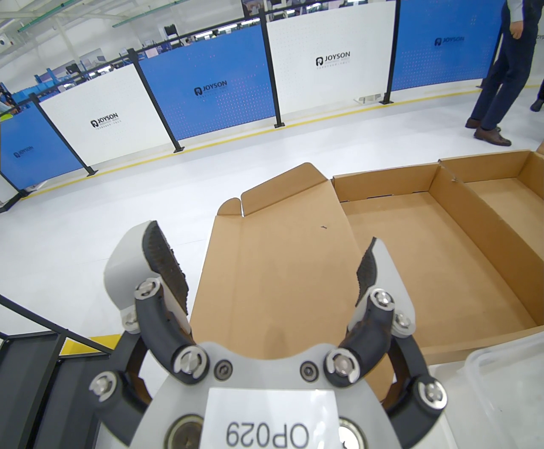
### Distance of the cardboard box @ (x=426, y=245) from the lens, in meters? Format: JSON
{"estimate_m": 0.334}

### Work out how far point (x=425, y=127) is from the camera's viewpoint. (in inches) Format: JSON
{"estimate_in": 74.5}

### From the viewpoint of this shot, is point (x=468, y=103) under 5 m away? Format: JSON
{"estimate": true}

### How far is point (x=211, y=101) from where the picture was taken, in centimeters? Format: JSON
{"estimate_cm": 210.4}

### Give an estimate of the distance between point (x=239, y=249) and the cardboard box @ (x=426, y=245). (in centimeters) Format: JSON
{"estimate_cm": 32.1}

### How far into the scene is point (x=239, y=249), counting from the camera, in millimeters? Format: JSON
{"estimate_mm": 373}

